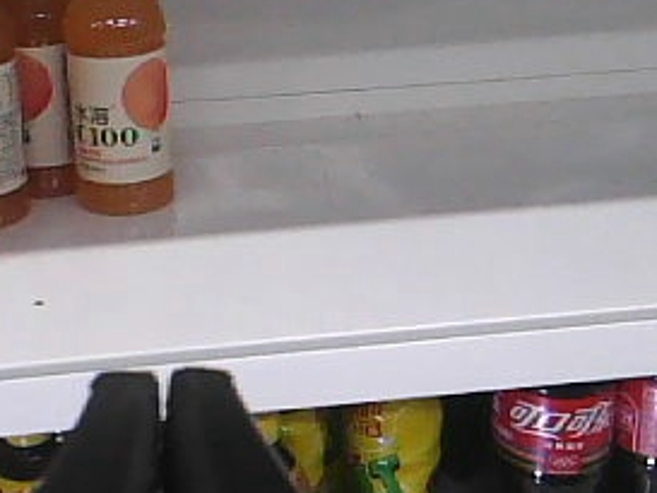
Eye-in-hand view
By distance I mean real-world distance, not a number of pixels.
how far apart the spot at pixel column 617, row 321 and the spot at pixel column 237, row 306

around 19.5 centimeters

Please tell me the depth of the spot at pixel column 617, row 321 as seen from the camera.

around 64.4 centimeters

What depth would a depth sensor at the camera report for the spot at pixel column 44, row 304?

around 64.0 centimeters

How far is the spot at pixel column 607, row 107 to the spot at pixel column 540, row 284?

around 32.0 centimeters

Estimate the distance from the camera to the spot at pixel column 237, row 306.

around 64.3 centimeters

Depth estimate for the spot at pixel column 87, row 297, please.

around 64.7 centimeters

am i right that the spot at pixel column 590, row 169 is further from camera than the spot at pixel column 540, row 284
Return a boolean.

true

